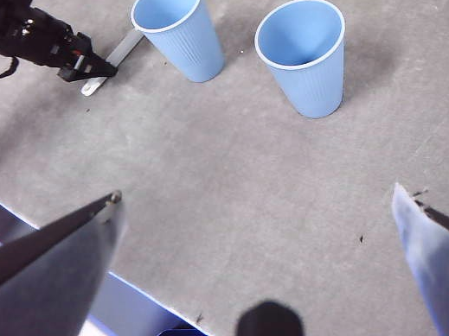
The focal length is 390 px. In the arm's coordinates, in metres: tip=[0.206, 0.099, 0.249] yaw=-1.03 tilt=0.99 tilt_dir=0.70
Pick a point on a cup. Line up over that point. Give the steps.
Cup: at (169, 12)
Spot straight below the gripper: (327, 317)
Error right in the picture: about -0.149 m
Error up in the picture: about 0.321 m
Picture right, in the arm's axes = (cos(yaw), sin(yaw)) = (cos(-1.03), sin(-1.03)) = (0.515, -0.857)
Picture up, in the arm's axes = (-sin(yaw), cos(yaw)) = (0.857, 0.515)
Move = error right * picture right + error up * picture up = -0.149 * (0.515, -0.857) + 0.321 * (0.857, 0.515) = (0.198, 0.293) m
Target = tip + move = (0.206, 0.099) + (0.198, 0.293) = (0.404, 0.392) m
Distance to move = sqrt(0.198^2 + 0.293^2) = 0.354 m
Lined up to begin with (within 0.02 m)? 0.354 >= 0.02, so no
